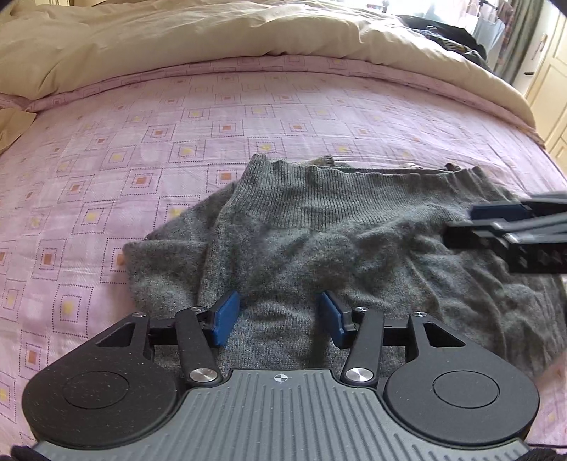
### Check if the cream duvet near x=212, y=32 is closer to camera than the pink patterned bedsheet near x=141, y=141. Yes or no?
No

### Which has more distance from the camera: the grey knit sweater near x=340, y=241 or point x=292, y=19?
Point x=292, y=19

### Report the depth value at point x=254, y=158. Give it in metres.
Roughly 0.220 metres

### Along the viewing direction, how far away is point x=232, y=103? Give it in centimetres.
Roughly 32.2 centimetres

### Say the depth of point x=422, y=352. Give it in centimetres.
Roughly 6.5 centimetres

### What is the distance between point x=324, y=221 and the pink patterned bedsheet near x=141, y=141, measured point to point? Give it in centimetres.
Roughly 22.4 centimetres

